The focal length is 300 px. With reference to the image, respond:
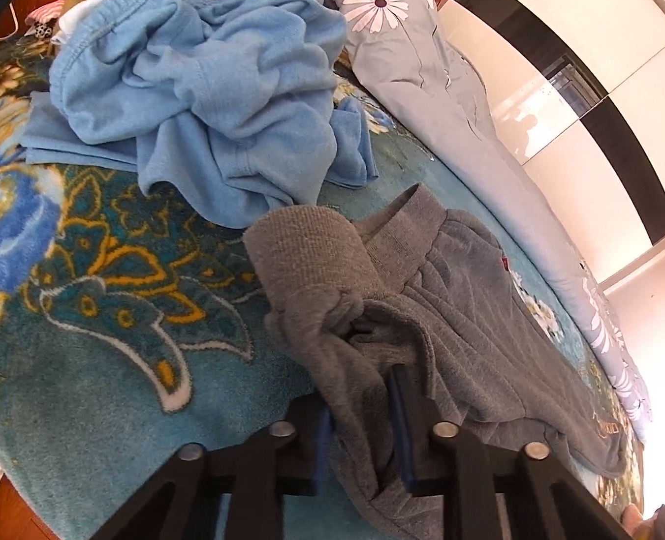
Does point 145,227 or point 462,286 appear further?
point 462,286

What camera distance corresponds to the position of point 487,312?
11.10 inches

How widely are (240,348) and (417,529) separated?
0.13 metres

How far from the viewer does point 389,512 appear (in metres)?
0.10

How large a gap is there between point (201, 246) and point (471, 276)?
0.836 feet

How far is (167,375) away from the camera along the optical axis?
0.368ft

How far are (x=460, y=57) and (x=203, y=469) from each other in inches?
58.25

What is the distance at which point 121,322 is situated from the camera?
11.1 centimetres

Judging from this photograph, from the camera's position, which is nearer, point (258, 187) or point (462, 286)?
point (258, 187)

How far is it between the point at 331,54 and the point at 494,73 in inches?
69.76

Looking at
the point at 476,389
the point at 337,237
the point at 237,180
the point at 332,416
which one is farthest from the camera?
the point at 476,389

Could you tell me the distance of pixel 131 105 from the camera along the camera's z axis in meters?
0.13

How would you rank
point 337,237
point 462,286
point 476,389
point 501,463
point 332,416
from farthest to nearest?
1. point 462,286
2. point 476,389
3. point 337,237
4. point 332,416
5. point 501,463

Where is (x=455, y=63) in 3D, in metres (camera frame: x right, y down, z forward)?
(0.366, -0.667, 0.734)

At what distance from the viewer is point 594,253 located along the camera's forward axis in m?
1.47

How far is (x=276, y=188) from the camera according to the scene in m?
0.15

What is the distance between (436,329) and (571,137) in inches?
74.34

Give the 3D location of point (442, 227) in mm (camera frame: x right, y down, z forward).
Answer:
(105, -42, 276)

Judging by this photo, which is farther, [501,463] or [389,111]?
[389,111]

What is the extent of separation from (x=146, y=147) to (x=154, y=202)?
0.03 metres

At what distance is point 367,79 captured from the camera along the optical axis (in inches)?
20.50

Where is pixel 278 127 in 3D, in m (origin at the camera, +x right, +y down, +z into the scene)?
(-0.031, -0.081, 0.155)

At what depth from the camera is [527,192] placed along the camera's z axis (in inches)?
28.08
